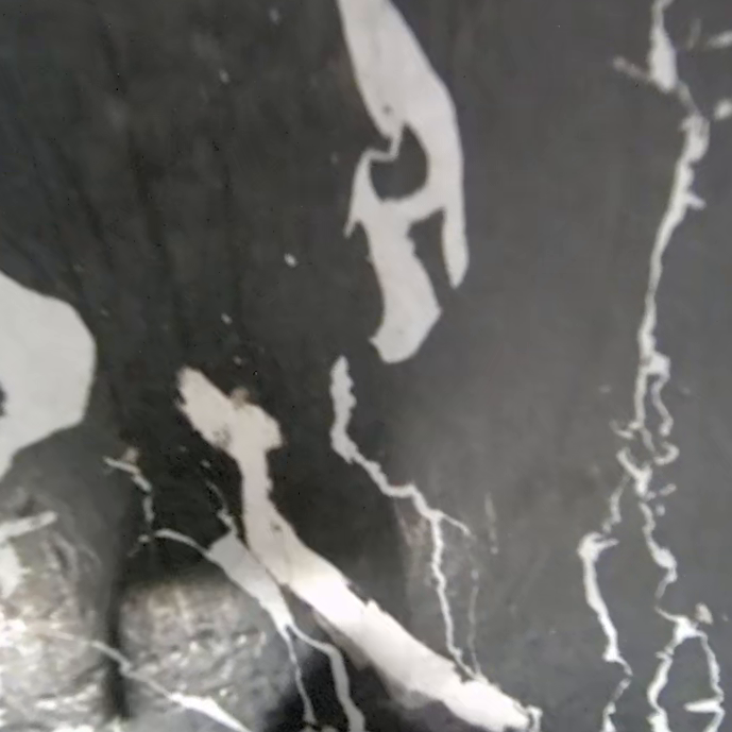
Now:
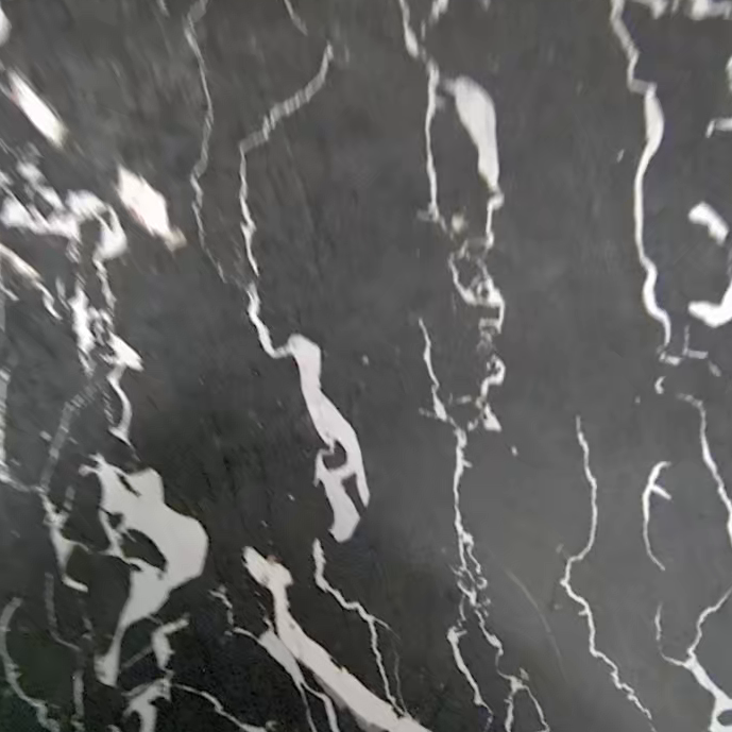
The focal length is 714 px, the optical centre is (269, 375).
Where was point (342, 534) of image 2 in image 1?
[398, 349]
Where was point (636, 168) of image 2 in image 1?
out of view
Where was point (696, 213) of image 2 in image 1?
out of view
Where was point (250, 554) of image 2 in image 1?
[191, 383]
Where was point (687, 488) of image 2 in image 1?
out of view
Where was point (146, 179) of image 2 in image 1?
out of view
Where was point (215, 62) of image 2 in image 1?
out of view
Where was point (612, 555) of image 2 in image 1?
out of view
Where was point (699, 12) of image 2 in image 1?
out of view
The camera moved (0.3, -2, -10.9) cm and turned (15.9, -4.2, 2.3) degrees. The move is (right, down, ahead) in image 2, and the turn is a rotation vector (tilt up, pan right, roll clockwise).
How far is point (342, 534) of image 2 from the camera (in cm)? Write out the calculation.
In image 1: (398, 349)
Lens distortion: small, but non-square pixels can throw off triangulation
Depth by eye ≈ 19.3 cm
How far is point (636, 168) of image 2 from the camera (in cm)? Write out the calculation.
In image 1: out of view, so can't triangulate
Depth by eye ≈ 18.5 cm
